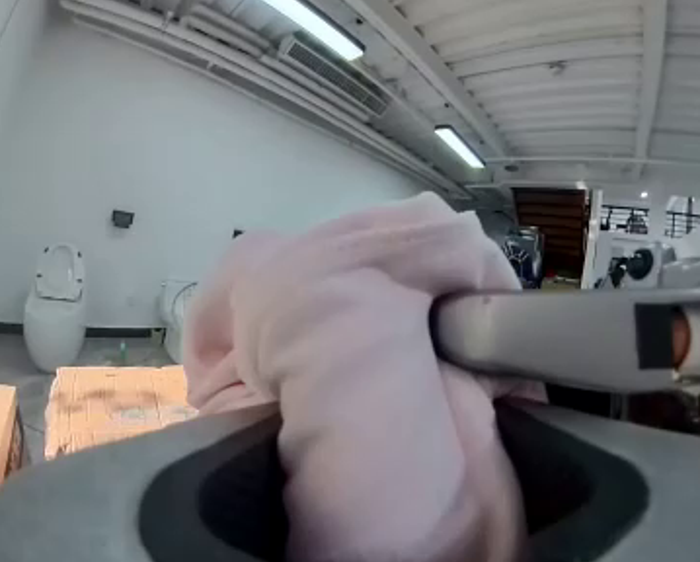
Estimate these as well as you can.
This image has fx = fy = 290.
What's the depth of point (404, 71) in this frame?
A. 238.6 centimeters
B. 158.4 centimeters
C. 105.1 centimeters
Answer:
A.
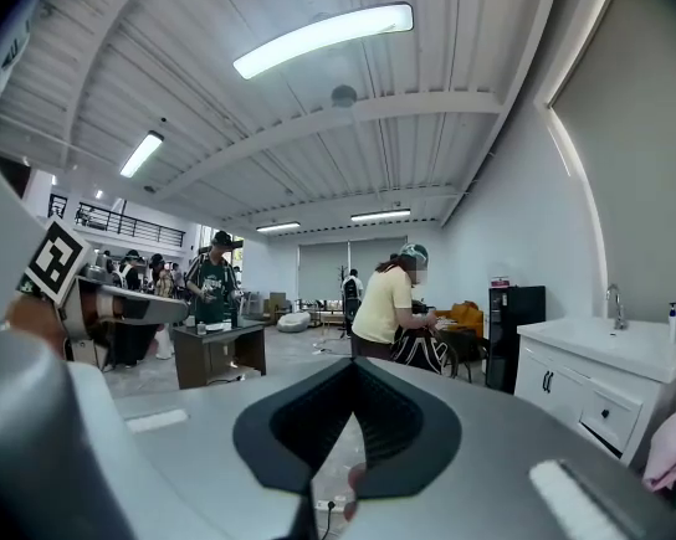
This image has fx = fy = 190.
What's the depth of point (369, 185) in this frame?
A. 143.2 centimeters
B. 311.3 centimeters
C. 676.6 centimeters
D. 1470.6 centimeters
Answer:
B.
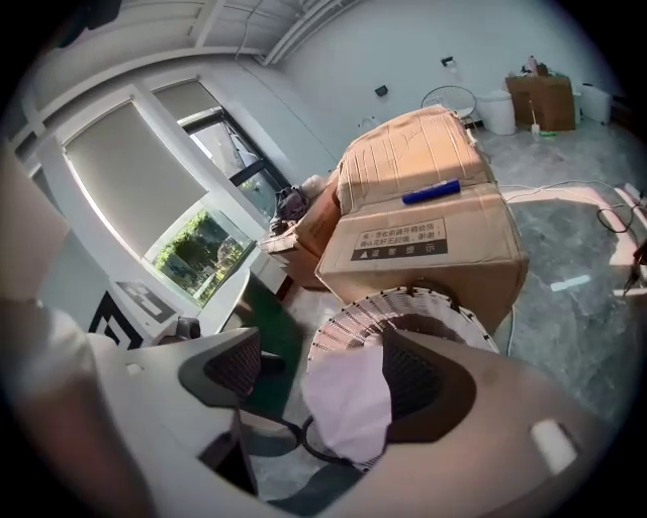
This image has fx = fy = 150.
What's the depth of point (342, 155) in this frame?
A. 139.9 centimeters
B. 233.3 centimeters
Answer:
B.
